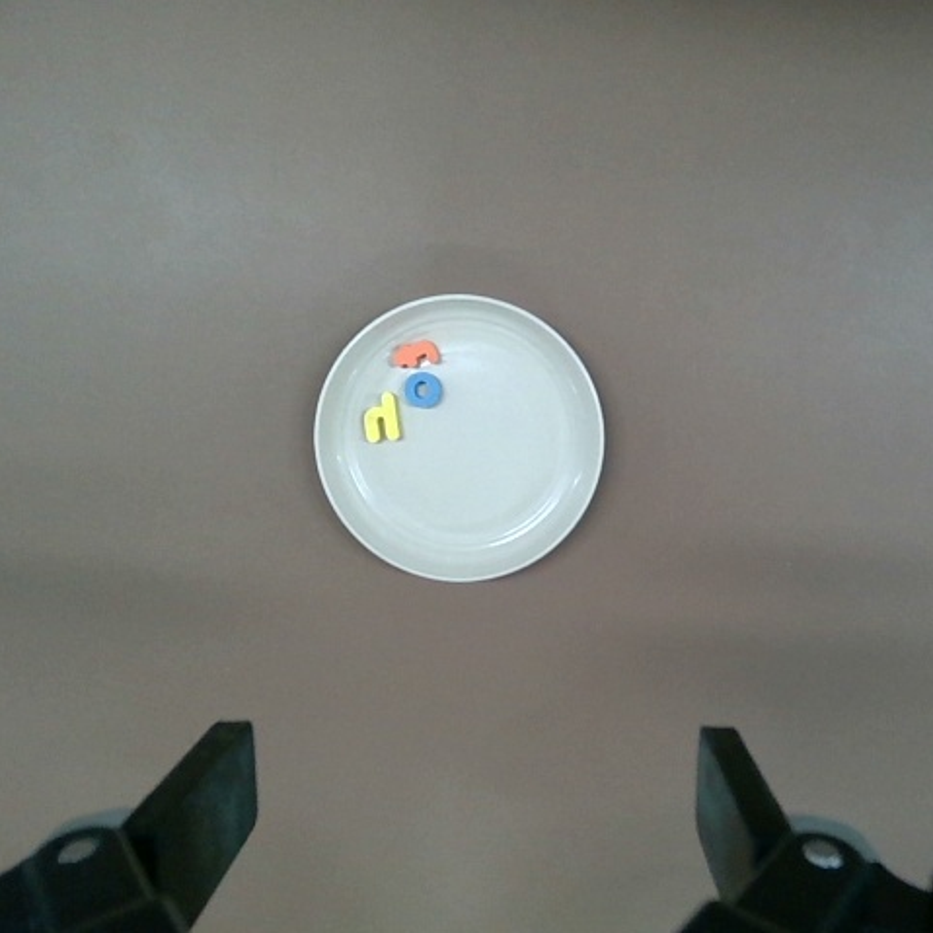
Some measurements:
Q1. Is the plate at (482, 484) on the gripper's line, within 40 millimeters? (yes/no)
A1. yes

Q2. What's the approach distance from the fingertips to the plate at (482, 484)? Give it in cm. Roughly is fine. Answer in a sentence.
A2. Moving straight along its axis, the tool tip reaches the level of the plate at (482, 484) after 38 centimeters.

